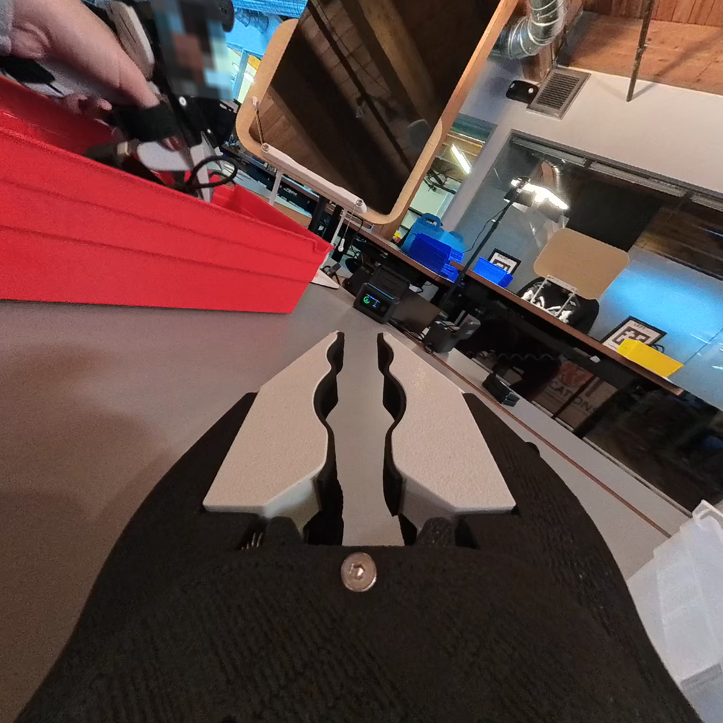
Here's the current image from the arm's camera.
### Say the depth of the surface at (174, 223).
About 22.8 centimetres.

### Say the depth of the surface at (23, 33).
About 20.1 centimetres.

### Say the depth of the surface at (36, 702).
About 4.1 centimetres.

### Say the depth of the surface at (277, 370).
About 28.4 centimetres.

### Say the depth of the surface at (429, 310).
About 69.9 centimetres.

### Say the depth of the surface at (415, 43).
About 54.3 centimetres.

